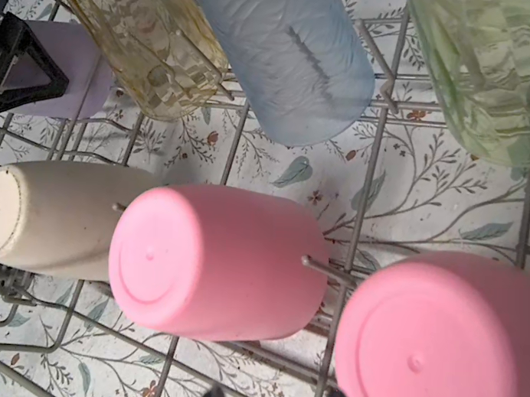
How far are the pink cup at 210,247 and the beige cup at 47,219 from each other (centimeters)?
13 centimeters

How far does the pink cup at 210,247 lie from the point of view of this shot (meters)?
0.22 meters

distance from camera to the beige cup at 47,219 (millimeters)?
292 millimeters

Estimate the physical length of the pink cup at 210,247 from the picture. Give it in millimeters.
92 millimeters

